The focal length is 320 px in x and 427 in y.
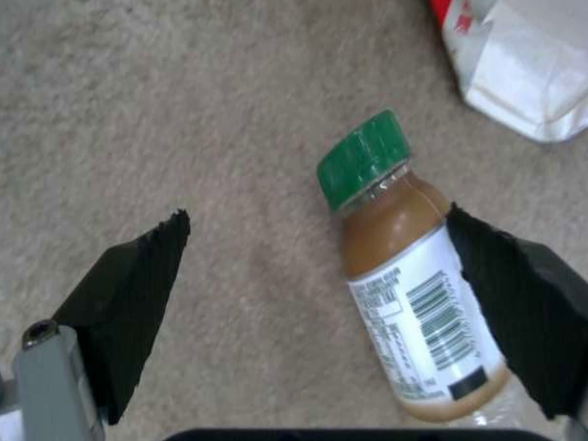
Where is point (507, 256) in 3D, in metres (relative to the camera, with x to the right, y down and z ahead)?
(0.063, 0.008, 0.094)

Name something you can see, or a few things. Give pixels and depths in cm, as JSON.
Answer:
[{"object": "green-capped bottle", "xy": [404, 275], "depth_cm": 12.5}]

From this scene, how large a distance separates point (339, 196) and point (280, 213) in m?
0.03

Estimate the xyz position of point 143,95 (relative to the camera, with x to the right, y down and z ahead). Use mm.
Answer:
(-65, -41, 138)

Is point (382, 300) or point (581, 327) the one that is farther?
point (382, 300)

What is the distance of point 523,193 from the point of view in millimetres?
169

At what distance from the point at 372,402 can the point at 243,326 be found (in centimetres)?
6.4

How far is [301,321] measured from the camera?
0.14m

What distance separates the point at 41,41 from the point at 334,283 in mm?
146

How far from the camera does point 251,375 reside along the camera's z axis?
13.5 cm

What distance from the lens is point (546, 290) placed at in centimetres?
8.0

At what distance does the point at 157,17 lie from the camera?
139 mm

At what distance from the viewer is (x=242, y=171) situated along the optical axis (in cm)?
14.2

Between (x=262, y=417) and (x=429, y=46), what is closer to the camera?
(x=262, y=417)

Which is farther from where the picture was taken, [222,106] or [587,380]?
[222,106]

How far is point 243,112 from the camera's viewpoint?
0.472 ft

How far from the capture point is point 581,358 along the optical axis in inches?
2.82

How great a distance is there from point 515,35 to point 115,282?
182 millimetres
